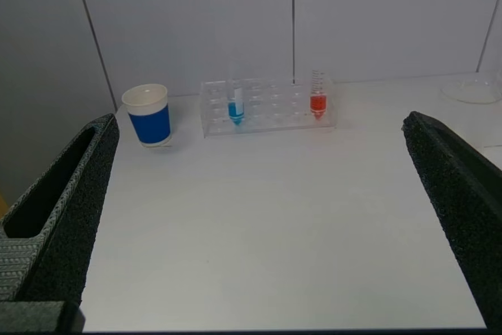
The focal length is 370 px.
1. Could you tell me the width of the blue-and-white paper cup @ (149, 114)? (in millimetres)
65 millimetres.
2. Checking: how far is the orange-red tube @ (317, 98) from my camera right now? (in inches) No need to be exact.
26 inches.
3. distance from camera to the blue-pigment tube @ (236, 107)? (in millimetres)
640 millimetres.
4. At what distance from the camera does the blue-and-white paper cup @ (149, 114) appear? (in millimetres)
601 millimetres.
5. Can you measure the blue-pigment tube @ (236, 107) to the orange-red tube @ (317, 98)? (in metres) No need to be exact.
0.15 metres.
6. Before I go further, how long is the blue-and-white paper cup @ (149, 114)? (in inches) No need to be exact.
4 inches.
